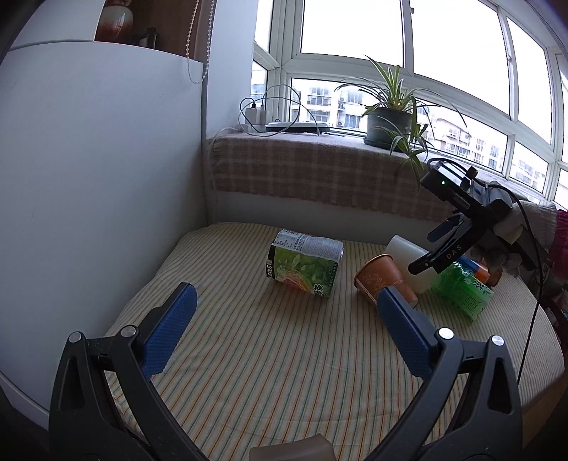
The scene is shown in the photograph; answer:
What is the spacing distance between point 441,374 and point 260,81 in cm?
115.8

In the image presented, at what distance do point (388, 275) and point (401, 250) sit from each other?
7.6cm

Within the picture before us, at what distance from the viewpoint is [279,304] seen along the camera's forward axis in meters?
0.292

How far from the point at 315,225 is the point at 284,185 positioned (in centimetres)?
11.9

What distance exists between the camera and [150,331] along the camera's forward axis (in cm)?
6.5

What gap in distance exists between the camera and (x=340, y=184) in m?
0.461

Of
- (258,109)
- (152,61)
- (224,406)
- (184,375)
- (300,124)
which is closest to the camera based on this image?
(224,406)

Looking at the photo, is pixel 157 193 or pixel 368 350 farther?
pixel 157 193

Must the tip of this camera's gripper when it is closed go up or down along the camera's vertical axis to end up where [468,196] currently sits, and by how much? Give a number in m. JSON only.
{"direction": "up", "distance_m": 0.068}

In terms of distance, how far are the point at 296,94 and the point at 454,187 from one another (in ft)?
3.670

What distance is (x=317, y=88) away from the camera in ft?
3.426

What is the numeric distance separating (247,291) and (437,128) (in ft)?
4.398

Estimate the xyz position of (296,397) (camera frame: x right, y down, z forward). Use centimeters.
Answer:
(1.2, 17.7, 17.2)

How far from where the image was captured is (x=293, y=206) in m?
0.508

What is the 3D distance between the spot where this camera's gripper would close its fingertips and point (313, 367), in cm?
15.1

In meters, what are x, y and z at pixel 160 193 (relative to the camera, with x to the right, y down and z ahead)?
(-0.242, -0.061, 0.375)

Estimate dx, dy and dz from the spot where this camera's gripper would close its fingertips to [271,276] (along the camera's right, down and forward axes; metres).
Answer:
(-0.020, 0.040, 0.178)

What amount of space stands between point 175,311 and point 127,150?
0.316 metres

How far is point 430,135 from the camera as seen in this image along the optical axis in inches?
39.41

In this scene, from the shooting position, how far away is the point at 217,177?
51.5 cm

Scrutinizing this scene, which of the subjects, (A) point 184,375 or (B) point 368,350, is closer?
(A) point 184,375

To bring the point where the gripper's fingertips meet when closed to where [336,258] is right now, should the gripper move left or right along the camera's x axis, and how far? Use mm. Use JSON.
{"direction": "right", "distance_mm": 66}

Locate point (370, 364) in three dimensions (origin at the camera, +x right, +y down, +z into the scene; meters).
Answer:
(0.100, 0.164, 0.205)

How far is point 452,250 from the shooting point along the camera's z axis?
0.203 m

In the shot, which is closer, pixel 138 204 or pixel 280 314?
pixel 280 314

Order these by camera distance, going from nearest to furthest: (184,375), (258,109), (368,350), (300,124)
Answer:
1. (184,375)
2. (368,350)
3. (258,109)
4. (300,124)

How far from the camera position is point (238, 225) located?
19.34 inches
